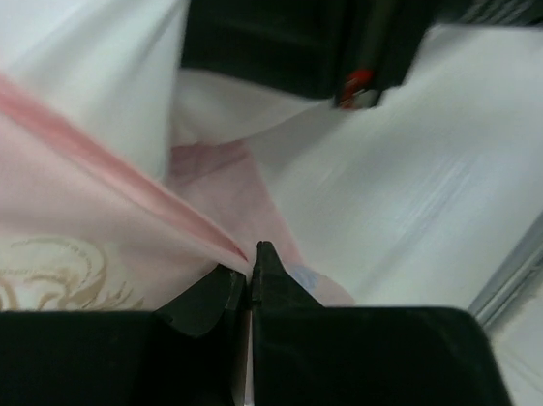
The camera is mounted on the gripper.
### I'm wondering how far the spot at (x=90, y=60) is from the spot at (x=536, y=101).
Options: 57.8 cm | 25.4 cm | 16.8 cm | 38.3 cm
38.3 cm

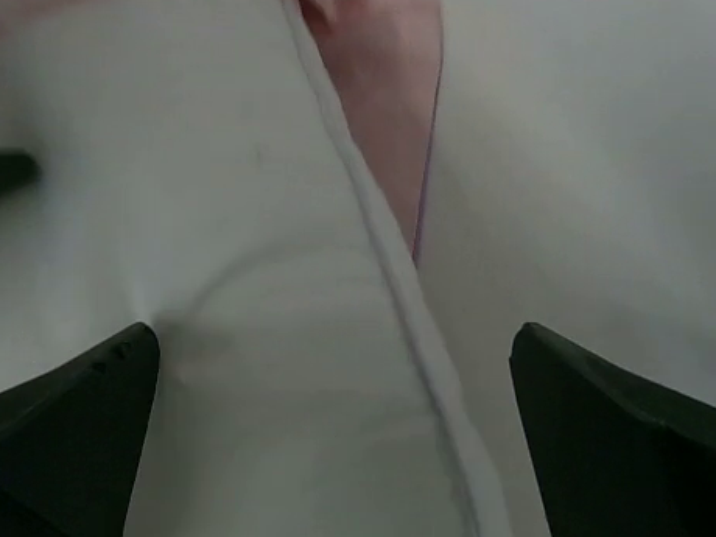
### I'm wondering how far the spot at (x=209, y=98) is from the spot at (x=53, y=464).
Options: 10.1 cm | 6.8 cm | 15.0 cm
10.1 cm

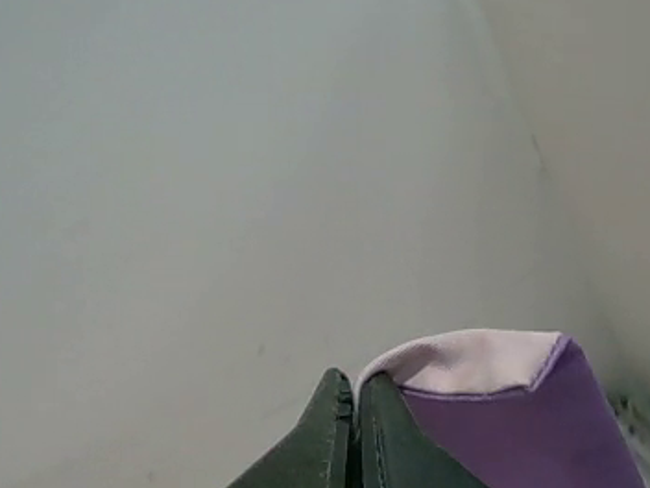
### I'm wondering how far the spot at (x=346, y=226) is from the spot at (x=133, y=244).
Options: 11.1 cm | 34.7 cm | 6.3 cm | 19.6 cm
19.6 cm

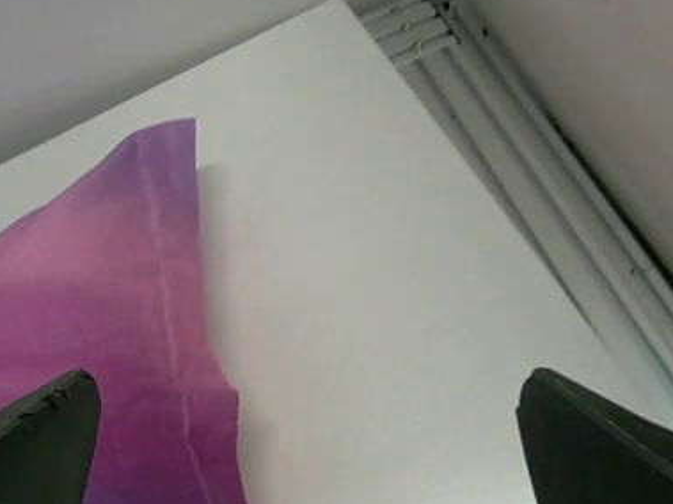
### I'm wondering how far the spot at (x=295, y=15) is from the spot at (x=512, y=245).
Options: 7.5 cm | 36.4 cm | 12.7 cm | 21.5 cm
36.4 cm

